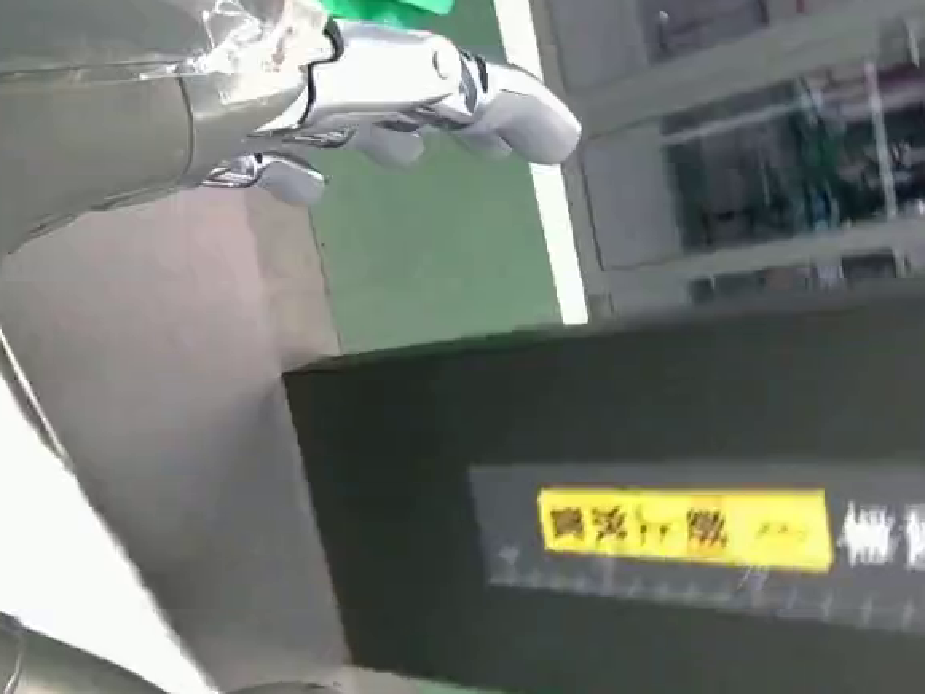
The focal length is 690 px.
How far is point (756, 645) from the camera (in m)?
0.216
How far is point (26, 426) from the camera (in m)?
0.218
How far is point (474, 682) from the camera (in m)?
0.282
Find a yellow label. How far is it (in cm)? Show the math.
Pixel: (747, 528)
Opposite edges: (541, 529), (829, 531)
Size in pixels = sqrt((829 - 541)**2 + (531 - 529)**2) = 288 px
True size ~ 9.2 cm
Depth = focal length * true size / size in pixels = 690 * 9.2 / 288 = 22.0 cm
